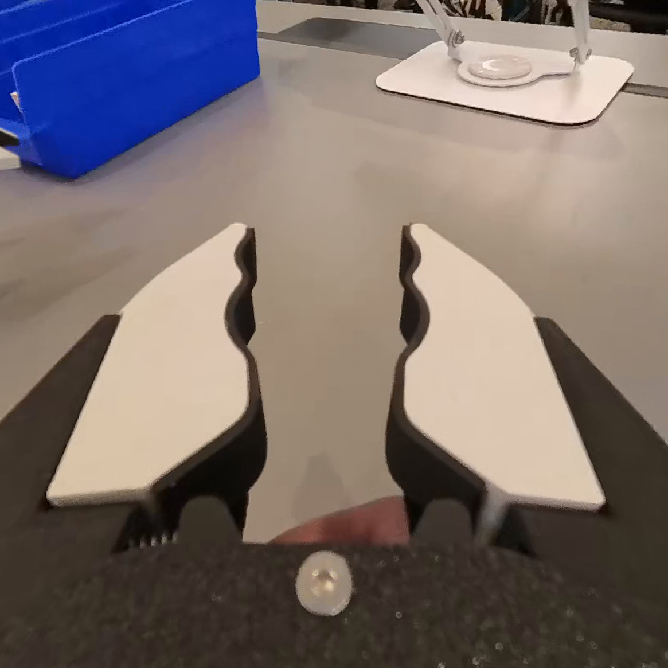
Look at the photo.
Given pixel (381, 6) and pixel (382, 390), return the one farther from the camera. pixel (381, 6)
Given pixel (573, 665) and pixel (344, 230), return the one farther from the camera. pixel (344, 230)
Given pixel (169, 204) and pixel (238, 64), return the one farther from the camera. pixel (238, 64)
Length of the straight line joining pixel (381, 6) and pixel (654, 12) in inches? No need to be exact. about 92 inches
dist pixel (382, 390) to pixel (573, 665) in inches? No need to be exact. about 7 inches
How far are pixel (169, 204) and pixel (238, 64) from each other in inches? No need to be exact. about 9 inches
the depth at pixel (654, 12) in inches? No need to be exact. about 54 inches
